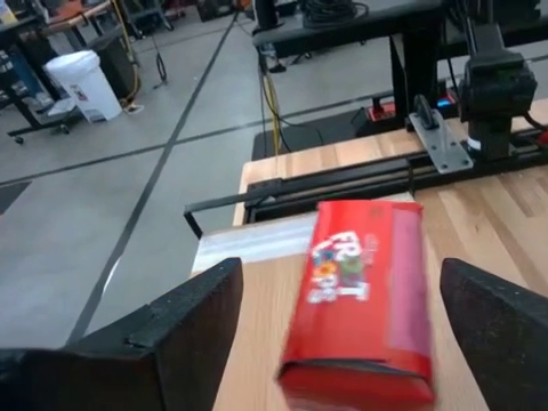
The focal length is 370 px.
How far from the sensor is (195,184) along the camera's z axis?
7.930 feet

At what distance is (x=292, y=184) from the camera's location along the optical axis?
1.940 ft

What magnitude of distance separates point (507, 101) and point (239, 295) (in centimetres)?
46.9

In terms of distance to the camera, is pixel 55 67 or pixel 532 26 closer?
pixel 532 26

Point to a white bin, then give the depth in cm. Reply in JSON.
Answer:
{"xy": [82, 83], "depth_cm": 347.6}

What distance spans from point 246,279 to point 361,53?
3486mm

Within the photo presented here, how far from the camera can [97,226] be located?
7.708 feet

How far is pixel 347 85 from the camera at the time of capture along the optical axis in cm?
291.1

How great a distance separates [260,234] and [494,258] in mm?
278

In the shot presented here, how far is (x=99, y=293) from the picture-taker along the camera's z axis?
6.159ft

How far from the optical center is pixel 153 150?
2.967 meters

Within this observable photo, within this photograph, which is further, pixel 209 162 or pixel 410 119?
pixel 209 162

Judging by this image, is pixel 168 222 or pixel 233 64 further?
pixel 233 64

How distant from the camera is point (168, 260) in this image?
6.306 ft

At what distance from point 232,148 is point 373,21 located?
6.329 ft

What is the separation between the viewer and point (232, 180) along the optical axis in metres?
2.335

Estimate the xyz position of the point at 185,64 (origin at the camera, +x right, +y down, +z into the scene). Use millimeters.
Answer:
(-1031, -1662, 4477)

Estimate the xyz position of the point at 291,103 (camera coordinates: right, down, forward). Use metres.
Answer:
(0.145, -0.804, 2.919)
